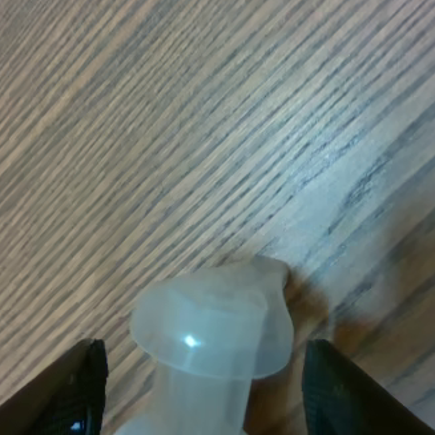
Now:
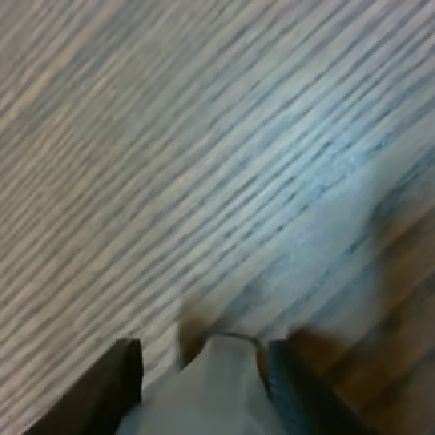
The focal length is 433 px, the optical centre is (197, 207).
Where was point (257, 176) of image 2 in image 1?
[250, 174]
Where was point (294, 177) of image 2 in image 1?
[280, 173]
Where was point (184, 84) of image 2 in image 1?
[186, 99]
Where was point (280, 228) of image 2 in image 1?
[270, 216]
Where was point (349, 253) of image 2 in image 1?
[327, 234]
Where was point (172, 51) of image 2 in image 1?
[175, 72]
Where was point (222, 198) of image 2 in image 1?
[222, 194]
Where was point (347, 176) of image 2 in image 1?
[323, 170]
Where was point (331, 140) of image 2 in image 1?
[310, 141]
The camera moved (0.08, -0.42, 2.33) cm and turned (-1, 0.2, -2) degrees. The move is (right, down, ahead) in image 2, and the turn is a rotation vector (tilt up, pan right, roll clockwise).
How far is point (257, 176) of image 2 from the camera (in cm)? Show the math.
Same point in image 1: (250, 174)
Lens distortion: small
Without the rotation = (250, 174) rotated by (1, -0.2, 2) degrees = (250, 168)
Disparity in y = 168 − 176 = -8 px, too small to triangulate
Depth by eye ≈ 11.4 cm
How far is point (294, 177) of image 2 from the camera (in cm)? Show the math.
Same point in image 1: (280, 173)
Lens distortion: small
Without the rotation = (280, 173) rotated by (1, -0.2, 2) degrees = (280, 168)
Disparity in x = 280 − 294 = -14 px
Pixels from centre = 280 − 197 = 83 px
Depth = (focal length × move right − pixels from centre × move ahead) / disparity = (433 × 0.08 − 83 × 2.33) / (-14) = (34.64 − 193.39) / (-14) = -158.75 / (-14) = 11.3 cm
